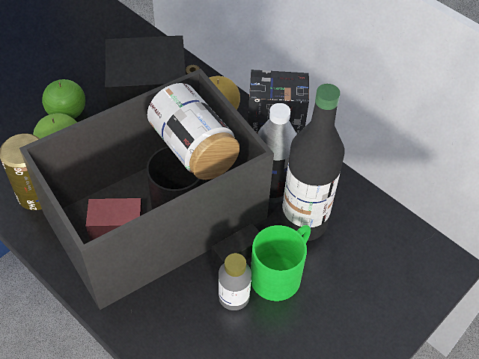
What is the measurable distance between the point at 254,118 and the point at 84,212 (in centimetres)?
31.3

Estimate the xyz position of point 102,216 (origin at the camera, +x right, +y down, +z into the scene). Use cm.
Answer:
(-20.9, 5.7, 104.1)

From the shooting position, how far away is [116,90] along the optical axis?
1153 millimetres

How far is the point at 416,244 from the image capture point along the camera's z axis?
3.547ft

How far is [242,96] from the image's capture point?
1262 mm

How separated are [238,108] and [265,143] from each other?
0.926 feet

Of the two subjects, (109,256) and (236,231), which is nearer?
(109,256)

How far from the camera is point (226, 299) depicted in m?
0.984

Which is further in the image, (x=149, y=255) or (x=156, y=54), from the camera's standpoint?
(x=156, y=54)

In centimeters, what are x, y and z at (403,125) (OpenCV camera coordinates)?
(35.8, -11.9, 149.1)

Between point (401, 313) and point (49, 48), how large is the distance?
0.822 meters

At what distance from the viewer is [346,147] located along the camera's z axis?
1688 mm

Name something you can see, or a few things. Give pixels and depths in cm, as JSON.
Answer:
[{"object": "bottle", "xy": [314, 167], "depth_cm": 92.8}, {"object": "box", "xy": [141, 65], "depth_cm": 117.7}]

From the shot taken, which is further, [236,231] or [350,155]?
[350,155]

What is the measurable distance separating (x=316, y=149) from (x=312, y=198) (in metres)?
0.098

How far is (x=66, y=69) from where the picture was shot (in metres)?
1.290

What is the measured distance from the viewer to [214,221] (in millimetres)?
1008

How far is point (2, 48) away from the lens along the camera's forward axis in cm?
132.0
